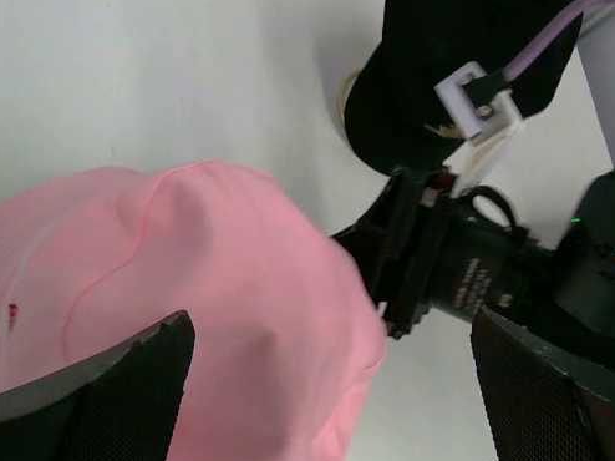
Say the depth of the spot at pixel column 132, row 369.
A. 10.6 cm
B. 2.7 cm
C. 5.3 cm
A
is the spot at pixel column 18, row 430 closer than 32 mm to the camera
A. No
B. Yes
A
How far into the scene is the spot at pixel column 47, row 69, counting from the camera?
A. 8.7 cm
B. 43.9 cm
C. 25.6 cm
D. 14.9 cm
B
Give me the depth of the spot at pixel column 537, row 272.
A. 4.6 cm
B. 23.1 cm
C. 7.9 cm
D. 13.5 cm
B
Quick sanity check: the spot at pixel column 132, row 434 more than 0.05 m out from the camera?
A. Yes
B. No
A
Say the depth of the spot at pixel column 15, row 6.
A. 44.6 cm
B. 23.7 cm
A
